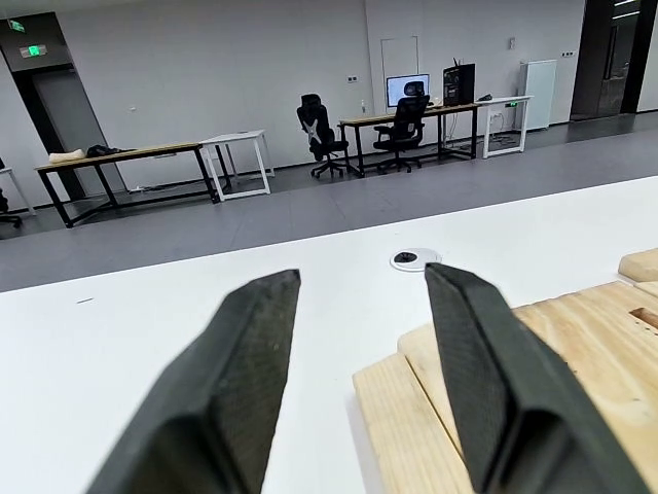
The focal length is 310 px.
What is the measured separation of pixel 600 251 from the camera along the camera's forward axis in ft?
1.19

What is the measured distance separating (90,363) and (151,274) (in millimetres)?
184

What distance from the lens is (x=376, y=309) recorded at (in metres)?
0.31

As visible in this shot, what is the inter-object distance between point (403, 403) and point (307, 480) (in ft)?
0.22

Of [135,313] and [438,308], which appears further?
[135,313]

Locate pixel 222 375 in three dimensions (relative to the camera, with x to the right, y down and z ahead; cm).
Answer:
(-2.2, 2.0, 5.6)

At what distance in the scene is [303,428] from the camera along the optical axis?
0.19 metres

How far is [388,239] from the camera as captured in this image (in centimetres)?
46.3

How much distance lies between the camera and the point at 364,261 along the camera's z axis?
40.2 cm

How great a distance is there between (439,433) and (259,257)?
0.35 m

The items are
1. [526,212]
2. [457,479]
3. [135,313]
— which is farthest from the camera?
[526,212]

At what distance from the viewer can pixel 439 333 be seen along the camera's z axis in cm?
8.7

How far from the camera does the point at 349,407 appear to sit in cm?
20.3

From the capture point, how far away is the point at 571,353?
0.19 m

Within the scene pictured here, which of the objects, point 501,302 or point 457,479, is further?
point 457,479

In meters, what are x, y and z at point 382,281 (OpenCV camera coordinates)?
(0.040, 0.020, 0.353)

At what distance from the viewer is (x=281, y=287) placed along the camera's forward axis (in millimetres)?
82

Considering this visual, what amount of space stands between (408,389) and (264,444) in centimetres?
14.3

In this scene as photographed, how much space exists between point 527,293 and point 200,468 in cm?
32.0

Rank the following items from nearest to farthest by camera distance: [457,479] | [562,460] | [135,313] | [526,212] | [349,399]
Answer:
[562,460], [457,479], [349,399], [135,313], [526,212]

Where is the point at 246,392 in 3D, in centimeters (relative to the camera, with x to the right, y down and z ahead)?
(-2.0, 2.6, 6.2)

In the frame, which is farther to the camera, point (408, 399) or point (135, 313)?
point (135, 313)

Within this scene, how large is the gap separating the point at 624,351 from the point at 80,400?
0.38 m
